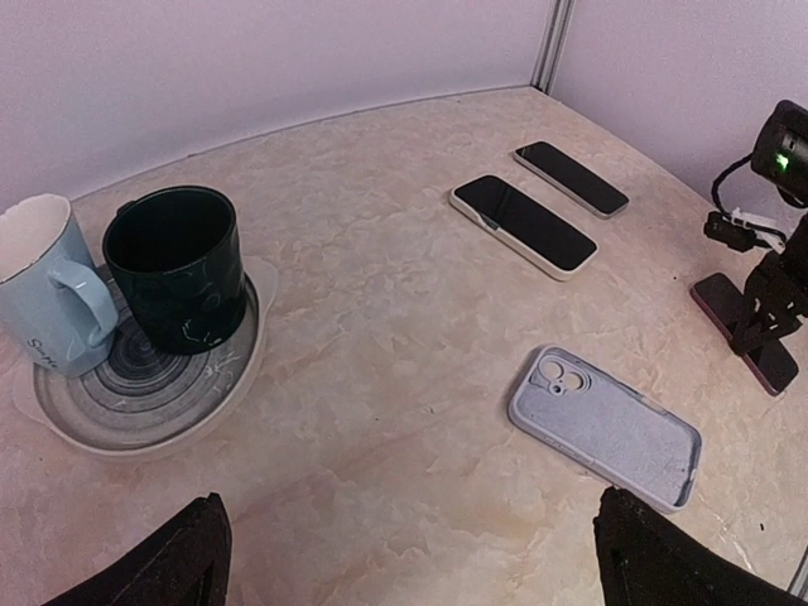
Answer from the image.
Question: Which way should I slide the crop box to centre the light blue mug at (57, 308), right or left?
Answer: Left

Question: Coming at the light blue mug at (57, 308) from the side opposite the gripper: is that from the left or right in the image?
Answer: Left

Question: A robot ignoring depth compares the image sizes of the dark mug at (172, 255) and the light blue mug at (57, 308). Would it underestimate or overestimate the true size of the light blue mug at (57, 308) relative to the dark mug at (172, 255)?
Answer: Overestimate

